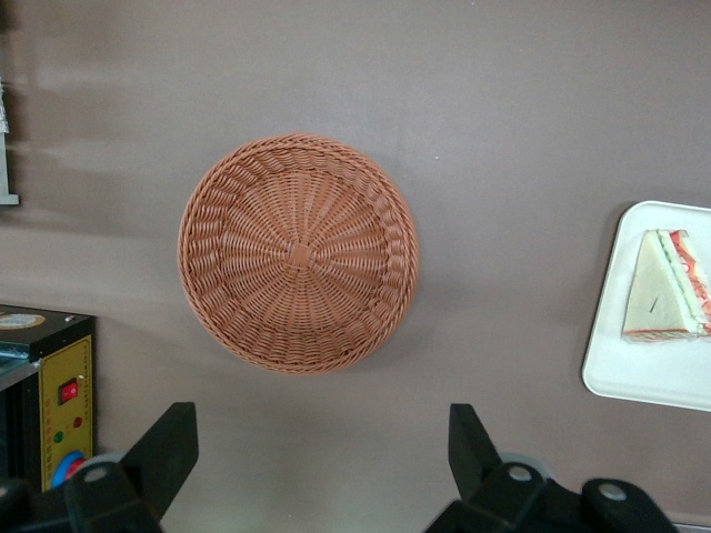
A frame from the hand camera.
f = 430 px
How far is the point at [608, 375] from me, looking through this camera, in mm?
Approximately 584 millimetres.

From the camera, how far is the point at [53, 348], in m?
Roughly 0.522 metres.

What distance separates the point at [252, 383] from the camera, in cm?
61.1 centimetres.

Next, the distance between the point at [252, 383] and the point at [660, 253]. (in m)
Around 0.555 metres, point to point.

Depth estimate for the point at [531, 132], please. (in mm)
Roughly 533 millimetres.

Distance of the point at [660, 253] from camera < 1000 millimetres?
Yes

